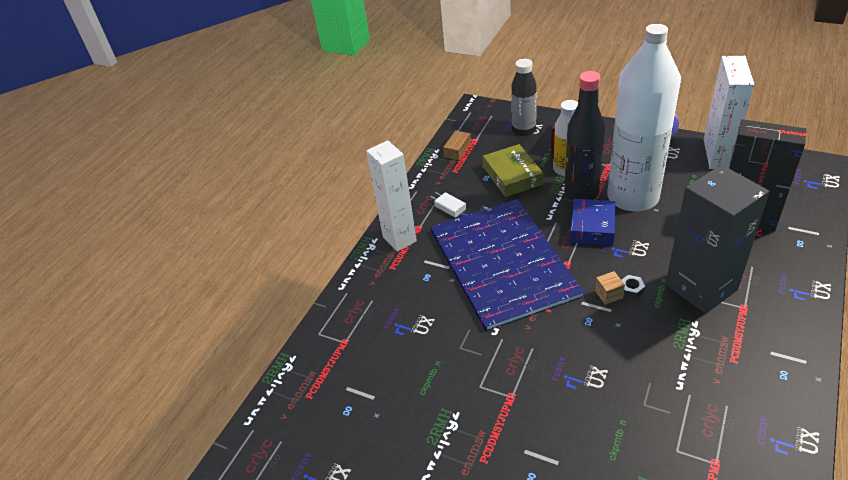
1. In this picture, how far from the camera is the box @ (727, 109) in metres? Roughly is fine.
1.1 m.
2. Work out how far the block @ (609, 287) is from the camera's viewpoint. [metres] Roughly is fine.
1.0 m.
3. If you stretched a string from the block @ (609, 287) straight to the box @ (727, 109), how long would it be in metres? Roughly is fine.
0.4 m.
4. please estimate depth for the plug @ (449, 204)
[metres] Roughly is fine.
1.2 m.
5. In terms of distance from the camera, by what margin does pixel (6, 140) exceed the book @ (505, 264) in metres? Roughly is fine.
1.9 m.
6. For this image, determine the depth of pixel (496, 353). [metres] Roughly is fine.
1.0 m.
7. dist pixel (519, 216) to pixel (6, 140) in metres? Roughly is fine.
2.7 m.
